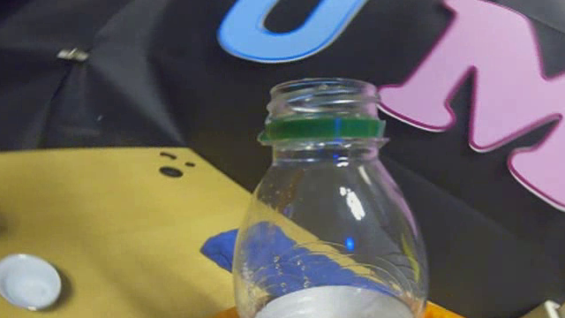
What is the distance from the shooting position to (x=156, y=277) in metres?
0.324

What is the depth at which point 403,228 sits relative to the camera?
0.252ft

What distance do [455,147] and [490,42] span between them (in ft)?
0.628

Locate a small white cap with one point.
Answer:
[26, 282]

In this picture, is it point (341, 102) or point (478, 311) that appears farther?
point (478, 311)

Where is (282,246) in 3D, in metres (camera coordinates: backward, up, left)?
(-0.077, -0.028, 0.001)

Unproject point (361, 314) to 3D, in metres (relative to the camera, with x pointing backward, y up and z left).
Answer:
(-0.070, -0.052, -0.022)

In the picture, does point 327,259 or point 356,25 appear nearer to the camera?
point 327,259

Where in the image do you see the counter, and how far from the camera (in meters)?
[120,225], 0.389 meters

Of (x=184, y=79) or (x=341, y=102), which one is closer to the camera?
(x=341, y=102)

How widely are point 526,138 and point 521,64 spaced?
4.83 inches

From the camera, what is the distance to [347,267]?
2.83 inches

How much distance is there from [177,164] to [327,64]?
429 mm

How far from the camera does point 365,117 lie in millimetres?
80

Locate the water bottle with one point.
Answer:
(328, 261)

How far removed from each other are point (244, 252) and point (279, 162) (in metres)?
0.034

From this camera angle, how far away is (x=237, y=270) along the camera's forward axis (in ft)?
0.286

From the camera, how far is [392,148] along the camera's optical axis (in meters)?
0.409

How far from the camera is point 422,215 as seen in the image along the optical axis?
0.401m

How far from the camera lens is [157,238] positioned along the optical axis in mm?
399
